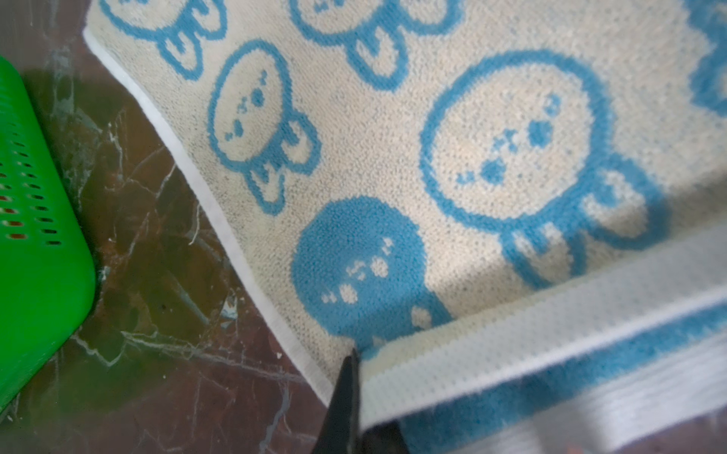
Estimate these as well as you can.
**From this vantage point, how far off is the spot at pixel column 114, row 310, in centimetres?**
Estimated at 15.8 cm.

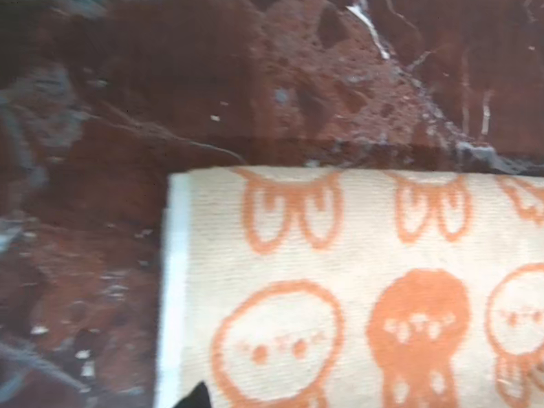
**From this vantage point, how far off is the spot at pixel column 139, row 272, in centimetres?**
Estimated at 19.2 cm.

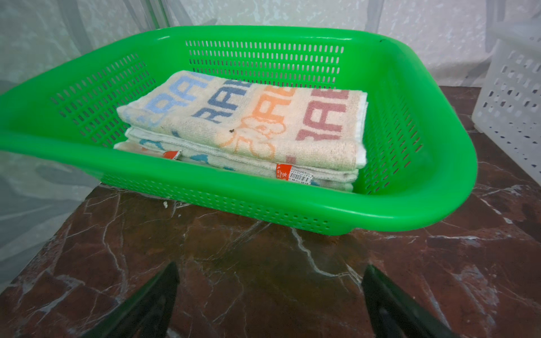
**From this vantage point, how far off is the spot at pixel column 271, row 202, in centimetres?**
Estimated at 9.3 cm.

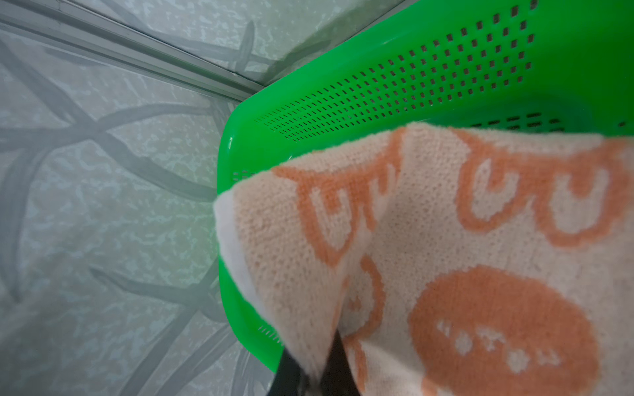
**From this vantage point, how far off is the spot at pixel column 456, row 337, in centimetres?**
Estimated at 8.7 cm.

